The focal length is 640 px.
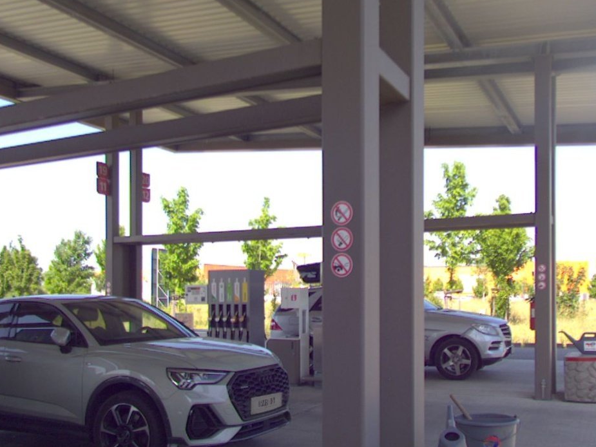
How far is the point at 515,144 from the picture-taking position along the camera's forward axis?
14820mm

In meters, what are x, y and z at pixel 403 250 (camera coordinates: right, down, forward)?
(5.40, 1.40, 33.23)

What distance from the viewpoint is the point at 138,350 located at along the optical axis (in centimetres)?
537

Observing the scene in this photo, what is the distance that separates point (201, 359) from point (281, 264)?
29.8m

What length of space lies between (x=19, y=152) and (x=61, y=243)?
37748 mm

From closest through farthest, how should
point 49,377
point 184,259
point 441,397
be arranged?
point 49,377
point 441,397
point 184,259

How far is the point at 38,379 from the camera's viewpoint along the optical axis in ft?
18.7

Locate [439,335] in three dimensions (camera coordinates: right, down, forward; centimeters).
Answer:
(249, 192, 1125)

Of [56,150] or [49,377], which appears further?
[49,377]

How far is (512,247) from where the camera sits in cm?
2616

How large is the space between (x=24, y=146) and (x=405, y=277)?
8.70m

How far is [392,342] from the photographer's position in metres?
11.6

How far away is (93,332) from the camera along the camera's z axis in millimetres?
5837

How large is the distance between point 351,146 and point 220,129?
4.87 ft

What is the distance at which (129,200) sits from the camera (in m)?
13.2

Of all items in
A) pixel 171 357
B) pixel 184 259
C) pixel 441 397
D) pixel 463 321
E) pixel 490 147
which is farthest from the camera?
pixel 184 259

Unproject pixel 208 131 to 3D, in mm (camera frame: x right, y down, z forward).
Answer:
(-559, -551, 4055)

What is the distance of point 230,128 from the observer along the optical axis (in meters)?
4.01

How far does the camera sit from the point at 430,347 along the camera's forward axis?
11330mm

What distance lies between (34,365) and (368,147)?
4344 millimetres

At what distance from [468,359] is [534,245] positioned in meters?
20.7

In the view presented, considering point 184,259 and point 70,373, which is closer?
point 70,373

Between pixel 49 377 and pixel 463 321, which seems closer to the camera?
pixel 49 377
